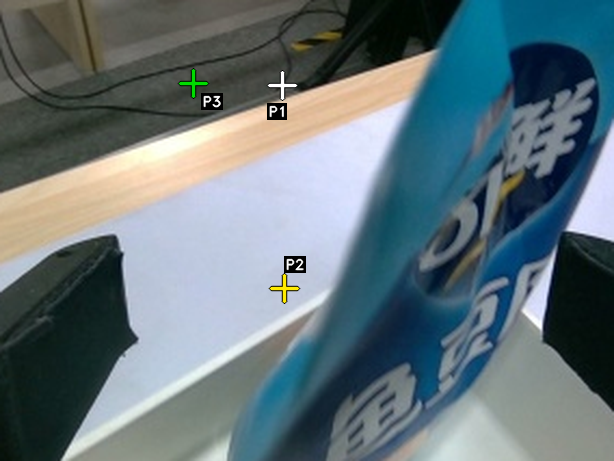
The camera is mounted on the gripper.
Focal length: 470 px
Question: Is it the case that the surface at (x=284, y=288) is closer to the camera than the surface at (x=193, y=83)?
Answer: Yes

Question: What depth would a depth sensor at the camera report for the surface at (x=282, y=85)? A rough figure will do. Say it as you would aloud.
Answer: One hundred fifty-five centimetres

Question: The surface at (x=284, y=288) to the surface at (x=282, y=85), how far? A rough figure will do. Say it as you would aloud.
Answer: One hundred thirty-four centimetres

